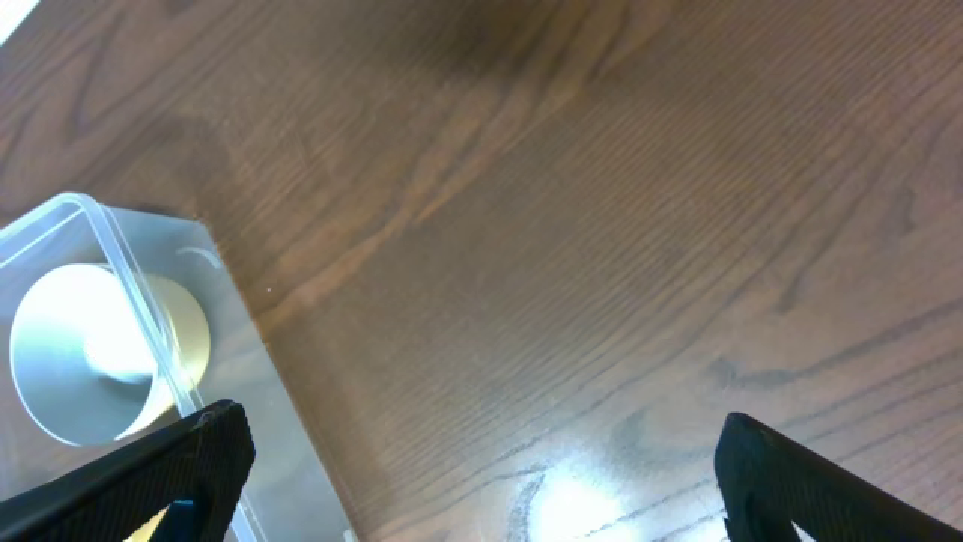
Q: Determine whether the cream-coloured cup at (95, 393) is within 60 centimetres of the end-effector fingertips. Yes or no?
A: yes
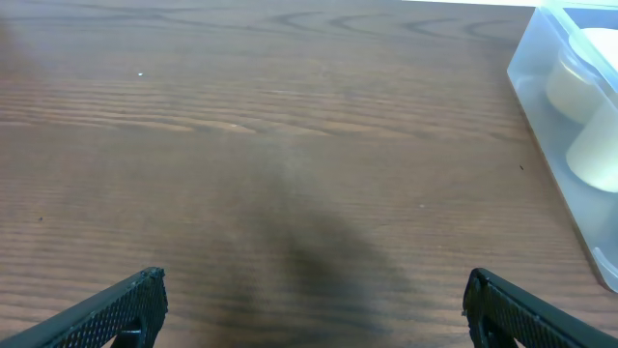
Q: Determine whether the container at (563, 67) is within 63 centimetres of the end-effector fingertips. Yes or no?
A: yes
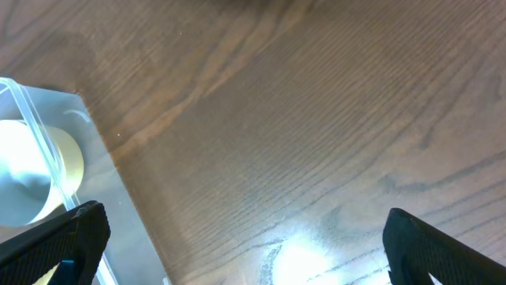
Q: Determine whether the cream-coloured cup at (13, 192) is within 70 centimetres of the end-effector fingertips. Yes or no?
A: yes
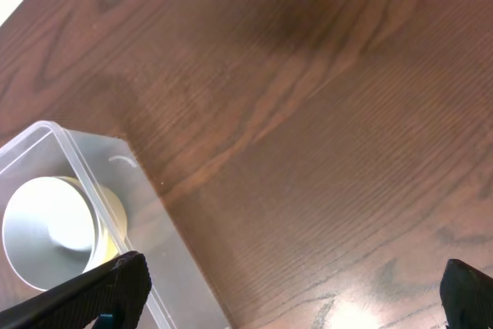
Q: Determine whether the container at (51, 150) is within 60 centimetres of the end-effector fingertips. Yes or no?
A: yes
